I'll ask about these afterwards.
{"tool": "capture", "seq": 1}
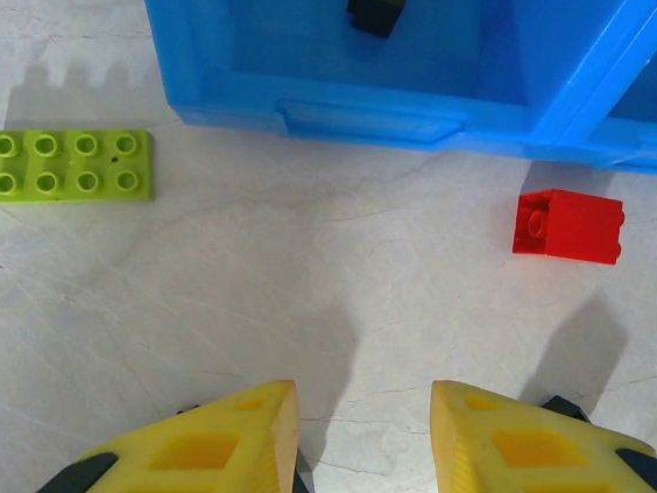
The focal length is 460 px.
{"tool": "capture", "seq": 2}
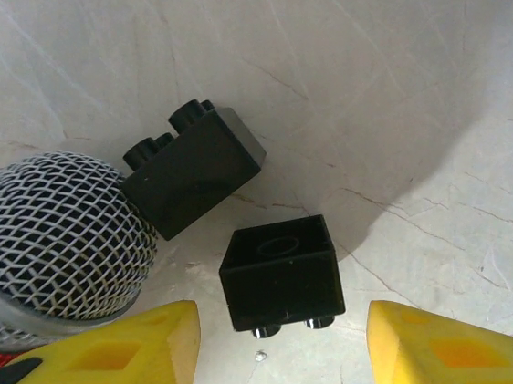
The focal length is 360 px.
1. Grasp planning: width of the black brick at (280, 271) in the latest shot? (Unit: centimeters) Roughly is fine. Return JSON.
{"value_cm": 3}
